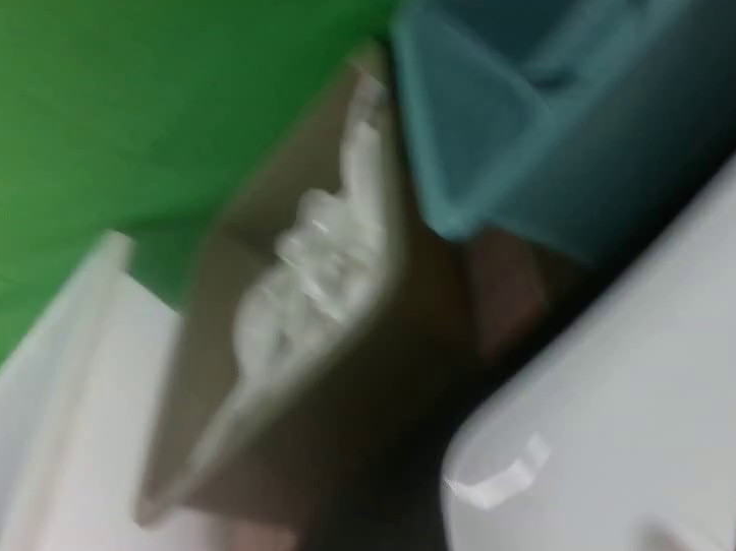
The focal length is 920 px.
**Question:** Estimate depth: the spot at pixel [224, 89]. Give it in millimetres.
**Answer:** 700

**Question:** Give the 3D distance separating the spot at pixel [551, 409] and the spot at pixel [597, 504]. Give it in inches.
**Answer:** 2.4

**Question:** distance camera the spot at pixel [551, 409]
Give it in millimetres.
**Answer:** 401

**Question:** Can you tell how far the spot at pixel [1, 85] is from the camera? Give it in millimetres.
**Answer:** 703

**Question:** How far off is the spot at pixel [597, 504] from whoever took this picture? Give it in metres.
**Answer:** 0.349

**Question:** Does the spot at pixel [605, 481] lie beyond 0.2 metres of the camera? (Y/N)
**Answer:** Y.

